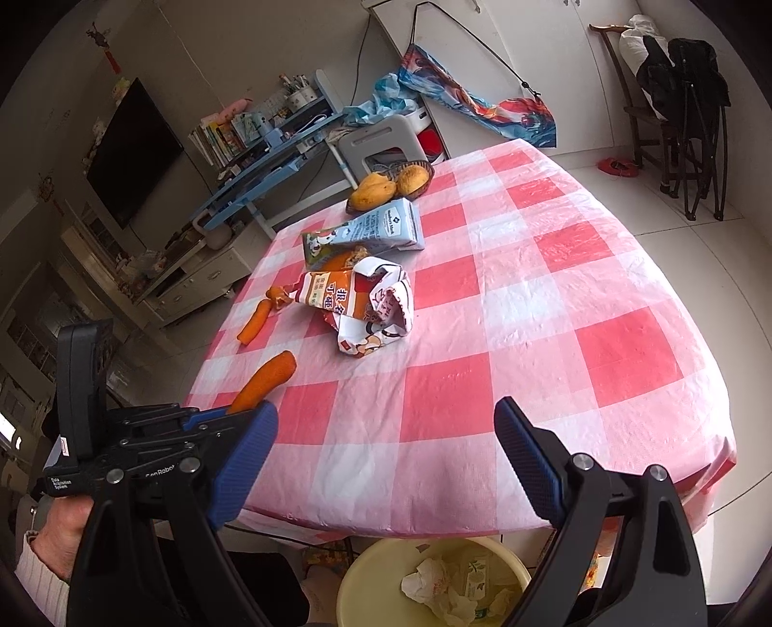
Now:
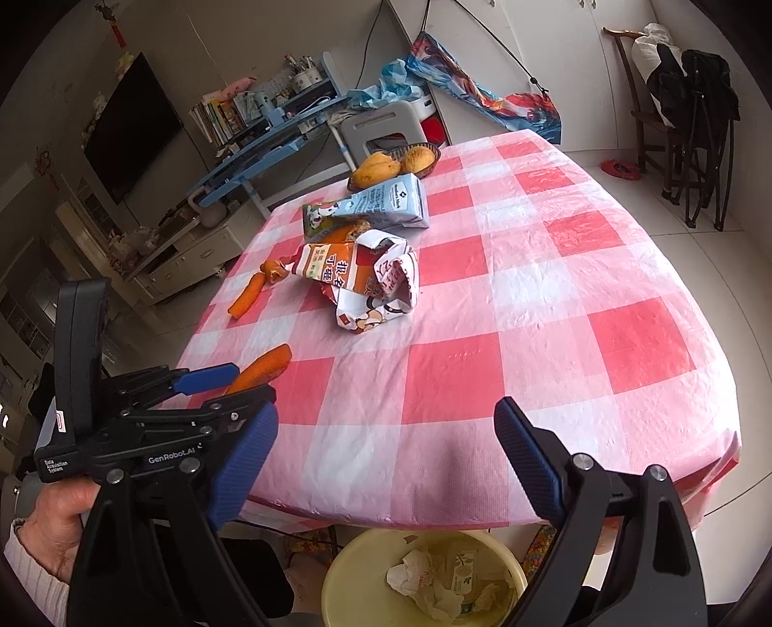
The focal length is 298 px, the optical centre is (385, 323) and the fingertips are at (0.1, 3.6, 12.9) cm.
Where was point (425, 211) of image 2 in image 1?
[419, 233]
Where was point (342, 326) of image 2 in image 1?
[344, 351]
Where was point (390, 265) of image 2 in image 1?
[384, 293]
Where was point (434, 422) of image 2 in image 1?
[429, 439]
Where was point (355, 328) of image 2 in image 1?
[356, 353]
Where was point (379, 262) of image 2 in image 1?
[375, 291]
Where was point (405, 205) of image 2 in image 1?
[399, 230]
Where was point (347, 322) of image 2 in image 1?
[348, 348]
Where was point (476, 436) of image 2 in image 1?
[467, 451]
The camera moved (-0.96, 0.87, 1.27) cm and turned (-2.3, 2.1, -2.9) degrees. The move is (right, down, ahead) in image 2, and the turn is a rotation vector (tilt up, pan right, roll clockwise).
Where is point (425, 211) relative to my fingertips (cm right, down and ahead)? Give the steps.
In image 1: (419, 233)
Lens distortion: small
With the camera's turn undone = (419, 233) rotated by (2.3, -2.1, 2.9) degrees = (413, 222)
Shift in x = 413 − 425 = -12 px
Pixels from centre = 413 − 385 = 28 px
Depth = (focal length × move right − pixels from centre × move ahead) / shift = (298 × (-0.96) − 28 × 1.27) / (-12) = (-286.08 − 35.56) / (-12) = -321.64 / (-12) = 26.8 cm
Right of the camera ≈ 3.8 cm
Down from the camera ≈ -10.8 cm
From the fingertips = (right, down, depth) − fingertips = (3.8, -10.8, 26.8) − (0.1, 3.6, 12.9) = (3.7, -14.4, 13.9) cm
If I closed now, would that point be between the fingertips? no
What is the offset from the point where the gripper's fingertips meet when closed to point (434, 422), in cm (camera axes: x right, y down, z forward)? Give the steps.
In image 1: (429, 439)
Lens distortion: small
With the camera's turn undone = (429, 439) rotated by (2.3, -2.1, 2.9) degrees = (412, 427)
Shift in x = 412 − 434 = -22 px
Pixels from centre = 412 − 385 = 27 px
Depth = (focal length × move right − pixels from centre × move ahead) / shift = (298 × (-0.96) − 27 × 1.27) / (-22) = (-286.08 − 34.29) / (-22) = -320.37 / (-22) = 14.6 cm
Right of the camera ≈ 2.5 cm
Down from the camera ≈ 5.0 cm
From the fingertips = (right, down, depth) − fingertips = (2.5, 5.0, 14.6) − (0.1, 3.6, 12.9) = (2.4, 1.4, 1.7) cm
If I closed now, would that point be between the fingertips? maybe
